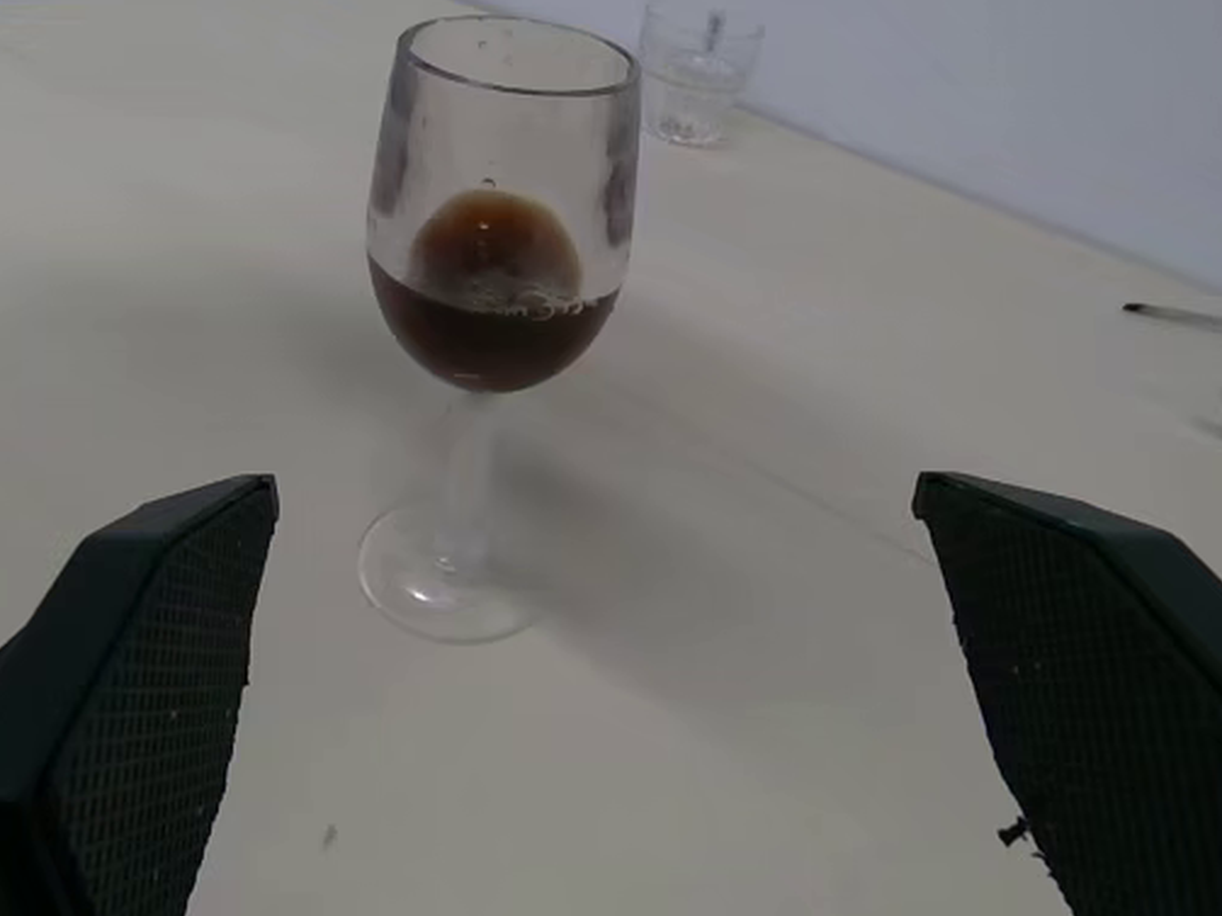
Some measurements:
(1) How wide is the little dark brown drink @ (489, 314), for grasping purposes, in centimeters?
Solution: 5.1 centimeters
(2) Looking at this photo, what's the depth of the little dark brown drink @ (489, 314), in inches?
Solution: 9.4 inches
